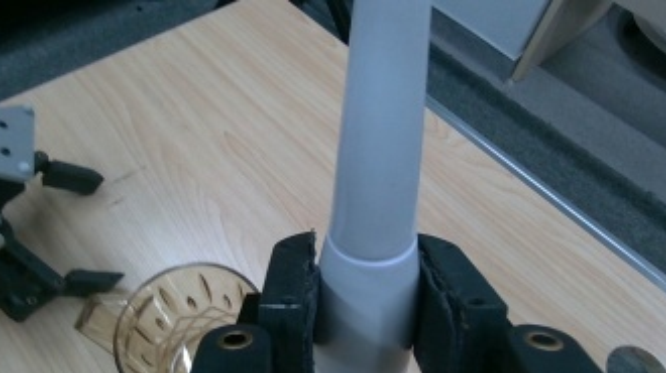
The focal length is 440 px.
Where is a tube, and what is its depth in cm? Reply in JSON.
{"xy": [380, 152], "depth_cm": 7.4}
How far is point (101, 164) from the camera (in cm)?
38.7
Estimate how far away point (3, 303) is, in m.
0.263
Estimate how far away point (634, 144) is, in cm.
129.4
